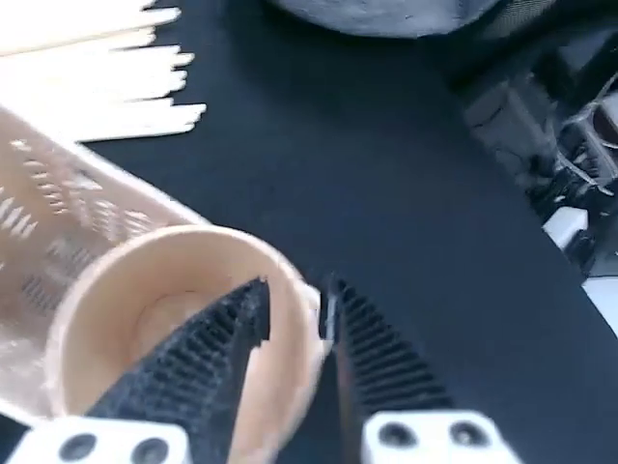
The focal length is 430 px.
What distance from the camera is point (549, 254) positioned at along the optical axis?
1.290 feet

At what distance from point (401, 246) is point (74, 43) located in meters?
0.270

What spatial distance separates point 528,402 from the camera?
0.363m

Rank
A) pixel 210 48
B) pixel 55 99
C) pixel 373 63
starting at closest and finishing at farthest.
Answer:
pixel 55 99 → pixel 210 48 → pixel 373 63

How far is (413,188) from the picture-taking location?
35.6 cm

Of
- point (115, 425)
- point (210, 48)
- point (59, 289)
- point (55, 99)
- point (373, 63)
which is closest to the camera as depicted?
point (115, 425)

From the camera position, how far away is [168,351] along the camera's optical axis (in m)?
0.098

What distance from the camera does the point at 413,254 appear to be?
34.8 centimetres

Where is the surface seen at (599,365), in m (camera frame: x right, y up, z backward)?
(0.255, -0.120, -0.394)

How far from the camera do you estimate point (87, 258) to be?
254 mm

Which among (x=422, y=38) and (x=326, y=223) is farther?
(x=422, y=38)

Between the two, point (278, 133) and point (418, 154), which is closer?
point (278, 133)

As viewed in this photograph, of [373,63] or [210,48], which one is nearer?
[210,48]

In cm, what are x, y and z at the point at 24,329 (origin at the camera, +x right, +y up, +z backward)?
(-16.0, -5.3, -23.9)

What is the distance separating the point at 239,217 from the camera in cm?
30.5

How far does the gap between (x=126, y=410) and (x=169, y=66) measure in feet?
0.898

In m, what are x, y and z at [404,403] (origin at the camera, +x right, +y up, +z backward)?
(0.018, -0.034, -0.088)

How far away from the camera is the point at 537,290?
38.4cm

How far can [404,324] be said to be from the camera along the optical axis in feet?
1.106

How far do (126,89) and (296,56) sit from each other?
126 millimetres

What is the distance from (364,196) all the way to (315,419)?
0.166 m

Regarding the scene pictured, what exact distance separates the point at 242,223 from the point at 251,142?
6.0 cm

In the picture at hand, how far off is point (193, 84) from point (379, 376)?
0.271m
